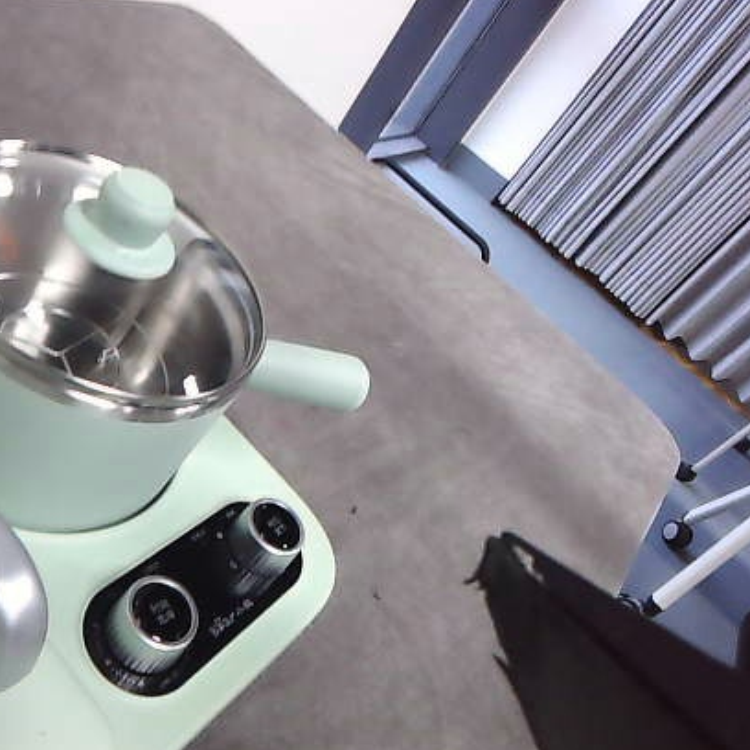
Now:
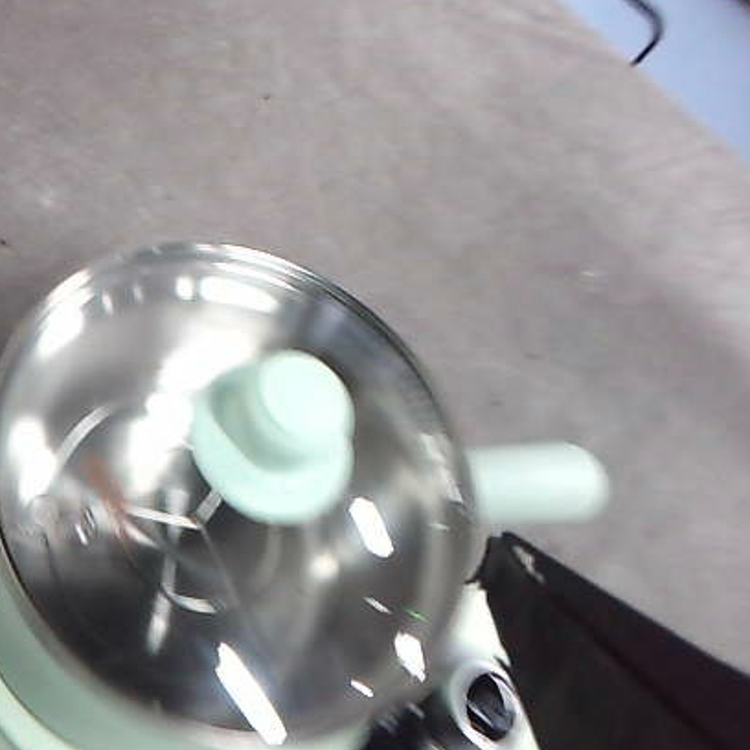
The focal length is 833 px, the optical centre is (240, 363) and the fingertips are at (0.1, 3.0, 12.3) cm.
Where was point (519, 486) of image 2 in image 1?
[296, 367]
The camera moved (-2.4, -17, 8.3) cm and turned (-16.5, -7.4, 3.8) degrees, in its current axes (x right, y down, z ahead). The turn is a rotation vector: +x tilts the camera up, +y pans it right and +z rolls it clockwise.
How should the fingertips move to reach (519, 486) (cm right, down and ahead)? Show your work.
In image 1: (296, 367)
Lens distortion: small
Without the rotation = (296, 367) rotated by (16.5, 7.4, -3.8) degrees = (403, 110)
Parallax in y = 110 - 486 = -376 px
Pixels from centre = 110 - 363 = -253 px
Depth = (focal length * move down - pixels from centre * move ahead) / parallax = (833 * (-17) - (-253) * 8.3) / (-376) = (-14161 - (-2099.9)) / (-376) = -12061.1 / (-376) = 32.1 cm
Right of the camera = (x - centre x) * depth / focal length = (519 - 240) * 32.1 / 833 = 10.8 cm
Down from the camera = (y - centre y) * depth / focal length = (486 - 363) * 32.1 / 833 = 4.7 cm
Offset = (right, down, depth) - fingertips = (10.8, 4.7, 32.1) - (0.1, 3.0, 12.3) = (10.7, 1.7, 19.8) cm
If I closed now, would that point be between the fingertips? no
